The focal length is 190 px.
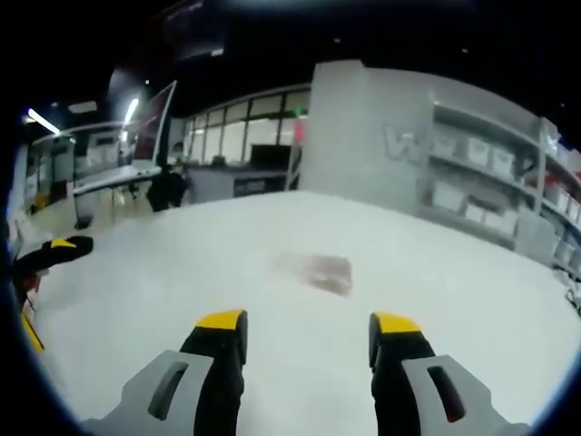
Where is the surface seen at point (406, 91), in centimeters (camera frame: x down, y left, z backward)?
(-187.1, -143.8, -192.3)

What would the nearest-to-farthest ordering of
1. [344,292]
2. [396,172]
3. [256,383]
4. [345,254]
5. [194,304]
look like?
[256,383]
[194,304]
[344,292]
[345,254]
[396,172]

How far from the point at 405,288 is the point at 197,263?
0.348 meters

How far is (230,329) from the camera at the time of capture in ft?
0.257

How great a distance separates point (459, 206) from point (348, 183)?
157.6cm

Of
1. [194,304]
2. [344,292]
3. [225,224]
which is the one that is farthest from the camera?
[225,224]

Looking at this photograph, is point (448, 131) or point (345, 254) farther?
point (448, 131)

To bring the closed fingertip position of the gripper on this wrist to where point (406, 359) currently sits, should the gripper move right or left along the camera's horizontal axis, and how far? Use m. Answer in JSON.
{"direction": "right", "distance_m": 0.028}

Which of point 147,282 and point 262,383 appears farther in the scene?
point 147,282

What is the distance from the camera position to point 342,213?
2.314 ft

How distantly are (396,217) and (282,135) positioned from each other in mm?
3291

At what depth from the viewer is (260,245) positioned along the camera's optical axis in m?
0.375

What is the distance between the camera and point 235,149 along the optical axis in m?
4.055

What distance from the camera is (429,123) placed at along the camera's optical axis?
4.779 ft

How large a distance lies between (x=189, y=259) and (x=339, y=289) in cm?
24.9

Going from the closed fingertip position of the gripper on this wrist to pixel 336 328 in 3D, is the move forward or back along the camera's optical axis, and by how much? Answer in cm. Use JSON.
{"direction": "forward", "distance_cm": 6.8}

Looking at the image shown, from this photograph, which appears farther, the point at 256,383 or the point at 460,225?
the point at 460,225

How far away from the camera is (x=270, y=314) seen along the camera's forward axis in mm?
206

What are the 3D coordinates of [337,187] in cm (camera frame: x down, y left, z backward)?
(-54.5, -49.4, -274.1)

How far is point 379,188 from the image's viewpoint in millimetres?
2468

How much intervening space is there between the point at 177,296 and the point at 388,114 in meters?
2.870

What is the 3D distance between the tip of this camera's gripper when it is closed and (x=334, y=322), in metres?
0.101

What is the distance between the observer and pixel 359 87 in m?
2.190

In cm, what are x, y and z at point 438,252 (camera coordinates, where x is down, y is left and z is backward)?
(7.9, -38.1, -44.5)

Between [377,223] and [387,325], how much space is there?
0.602 meters

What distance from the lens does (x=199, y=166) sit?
2.309m

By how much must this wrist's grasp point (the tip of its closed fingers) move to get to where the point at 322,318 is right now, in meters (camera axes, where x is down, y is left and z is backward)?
(0.056, -0.012, -0.082)
